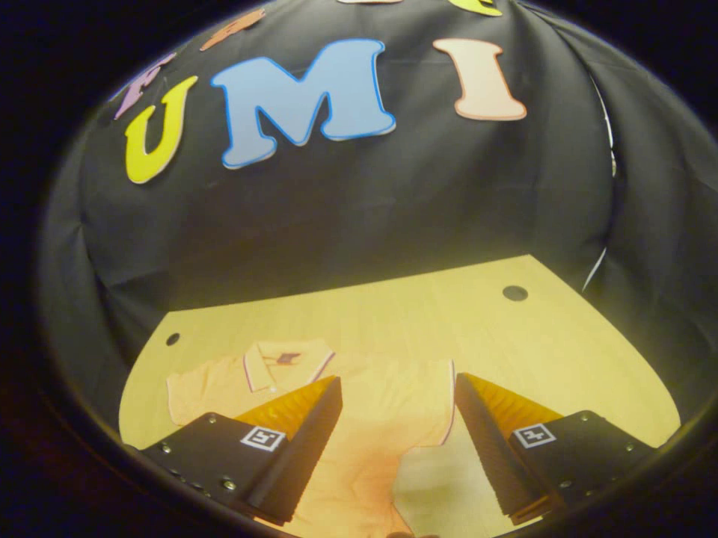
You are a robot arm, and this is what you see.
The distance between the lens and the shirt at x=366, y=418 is 0.249 m.
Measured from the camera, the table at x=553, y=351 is 0.250 m away.
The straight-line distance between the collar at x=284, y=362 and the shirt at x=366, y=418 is 0.181 m.
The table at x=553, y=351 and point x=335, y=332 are 0.377 m apart.
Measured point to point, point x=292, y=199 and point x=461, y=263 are 0.425 m apart.
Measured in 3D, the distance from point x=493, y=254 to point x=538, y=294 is 0.186 m.
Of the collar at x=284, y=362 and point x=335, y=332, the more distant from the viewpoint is point x=335, y=332.
